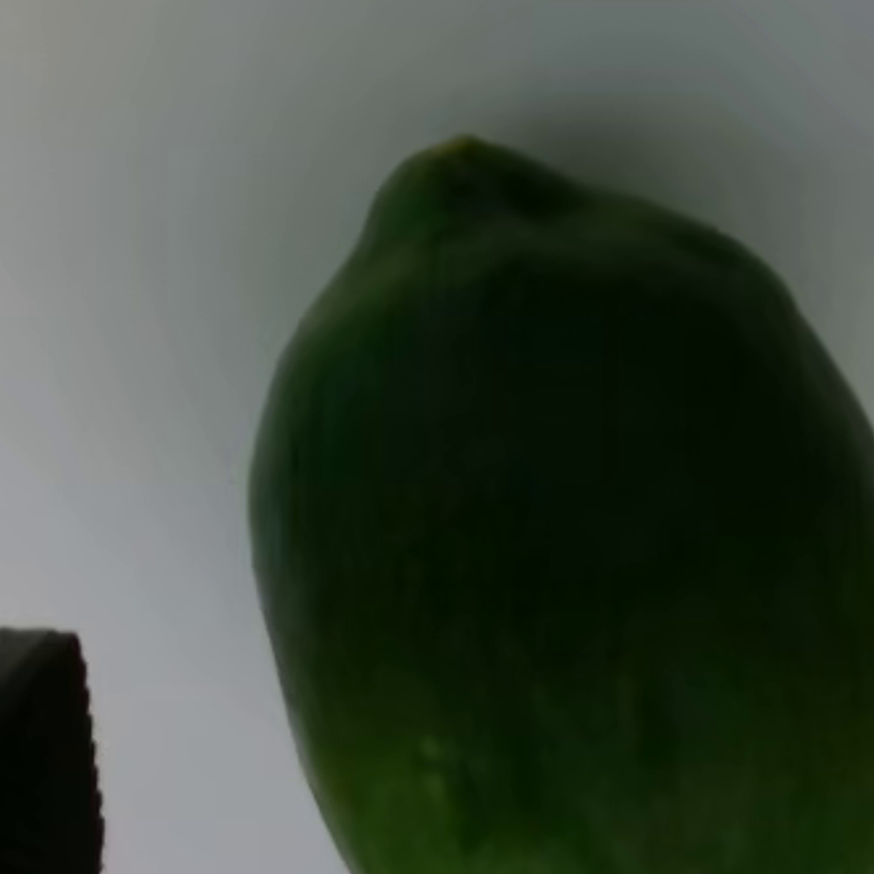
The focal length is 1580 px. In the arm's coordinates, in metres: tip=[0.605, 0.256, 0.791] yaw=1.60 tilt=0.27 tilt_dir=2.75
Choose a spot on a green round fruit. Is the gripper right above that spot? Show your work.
Green round fruit: at (590, 540)
Spot straight below the gripper: (606, 670)
Error right in the image ≈ -0.003 m
Error up in the image ≈ 0.014 m
Image right, in the arm's axes = (cos(yaw), sin(yaw)) = (cos(1.60), sin(1.60)) = (-0.029, 1.000)
Image up, in the arm's axes = (-sin(yaw), cos(yaw)) = (-1.000, -0.029)
Move = error right × image right + error up × image up = -0.003 × (-0.029, 1.000) + 0.014 × (-1.000, -0.029) = (-0.014, -0.003) m
Goal = tip + move = (0.605, 0.256) + (-0.014, -0.003) = (0.591, 0.253) m
Distance to move = √((-0.014)² + (-0.003)²) = 0.014 m
Lined up (within 0.02 m)? 0.014 < 0.02, so yes
